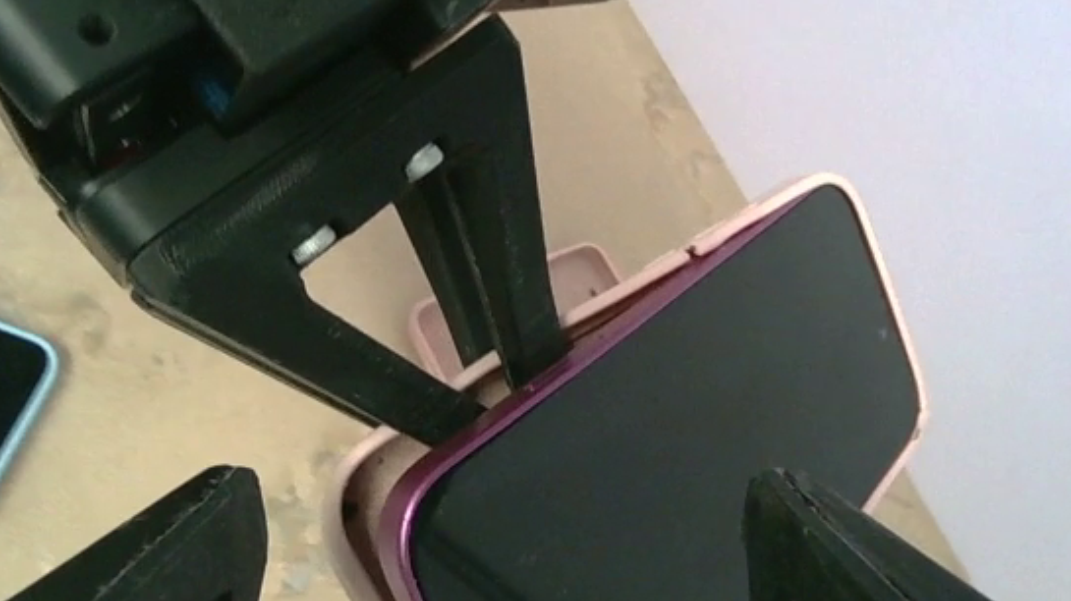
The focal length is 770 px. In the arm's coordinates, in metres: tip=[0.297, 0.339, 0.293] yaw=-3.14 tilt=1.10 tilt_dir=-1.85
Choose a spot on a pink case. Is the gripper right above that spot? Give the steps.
Pink case: pixel (354, 513)
Spot straight below the gripper: (442, 538)
Error right in the picture: about -0.008 m
Error up in the picture: about 0.006 m
Picture right, in the arm's axes = (cos(yaw), sin(yaw)) = (cos(-3.14), sin(-3.14)) = (-1.000, -0.002)
Picture up, in the arm's axes = (-sin(yaw), cos(yaw)) = (0.002, -1.000)
Move = error right * picture right + error up * picture up = -0.008 * (-1.000, -0.002) + 0.006 * (0.002, -1.000) = (0.008, -0.006) m
Target = tip + move = (0.297, 0.339) + (0.008, -0.006) = (0.305, 0.333) m
Distance to move = sqrt(0.008^2 + (-0.006)^2) = 0.010 m
Lined up (within 0.02 m)? 0.010 < 0.02, so yes
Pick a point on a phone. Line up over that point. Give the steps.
Phone: pixel (547, 562)
Spot straight below the gripper: (442, 538)
Error right in the picture: about 0.020 m
Error up in the picture: about 0.000 m
Picture right, in the arm's axes = (cos(yaw), sin(yaw)) = (cos(-3.14), sin(-3.14)) = (-1.000, -0.002)
Picture up, in the arm's axes = (-sin(yaw), cos(yaw)) = (0.002, -1.000)
Move = error right * picture right + error up * picture up = 0.020 * (-1.000, -0.002) + 0.000 * (0.002, -1.000) = (-0.020, 0.000) m
Target = tip + move = (0.297, 0.339) + (-0.020, 0.000) = (0.277, 0.339) m
Distance to move = sqrt((-0.020)^2 + 0.000^2) = 0.02000 m
Lined up to begin with (within 0.02 m)? 0.02000 >= 0.02, so no
